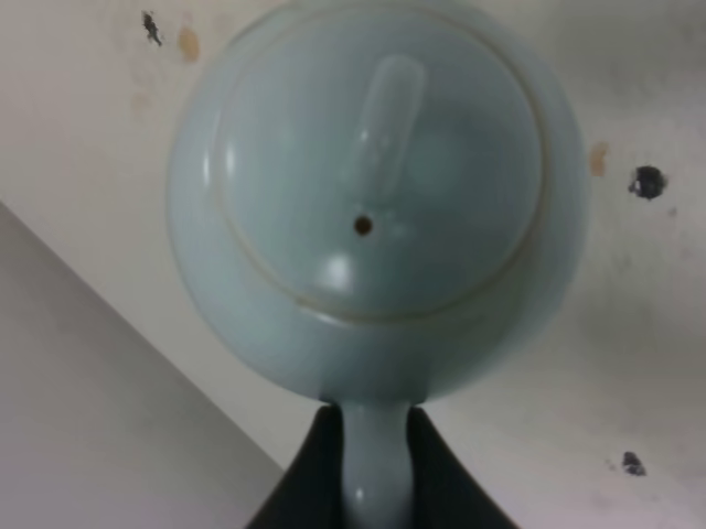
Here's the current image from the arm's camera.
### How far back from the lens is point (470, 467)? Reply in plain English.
From the viewpoint of this photo, point (470, 467) is 30.3 cm away.

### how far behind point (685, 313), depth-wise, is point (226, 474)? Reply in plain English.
The camera's distance to point (226, 474) is greater than its distance to point (685, 313) by 20.7 cm.

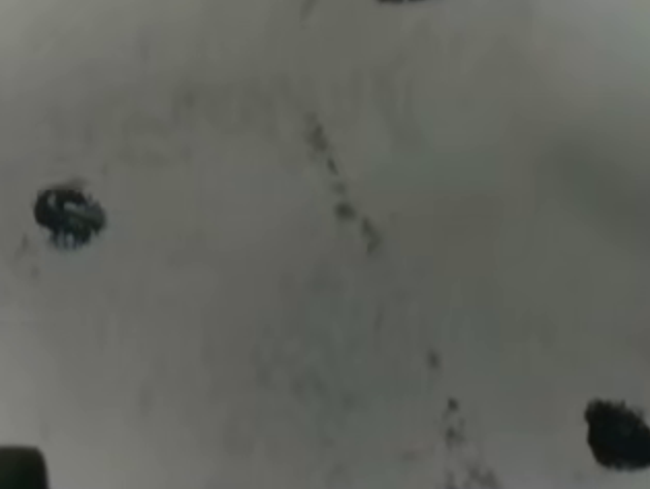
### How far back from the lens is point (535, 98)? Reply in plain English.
From the viewpoint of this photo, point (535, 98) is 19.3 cm away.

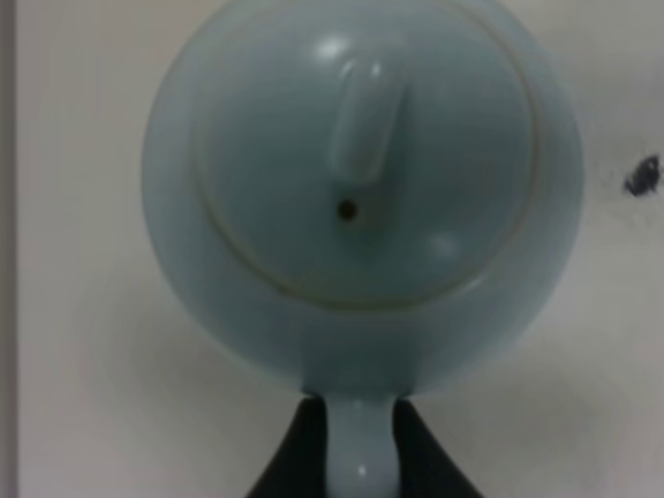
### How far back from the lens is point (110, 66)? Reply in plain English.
From the viewpoint of this photo, point (110, 66) is 30.6 cm away.

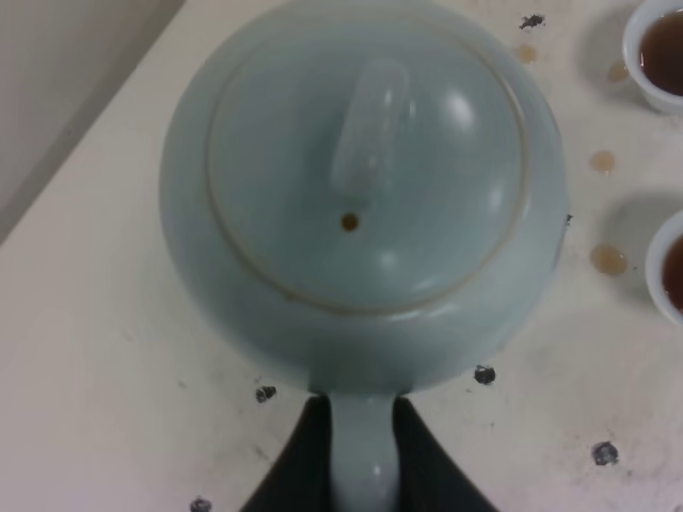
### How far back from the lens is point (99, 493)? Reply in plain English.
From the viewpoint of this photo, point (99, 493) is 35.2 cm away.

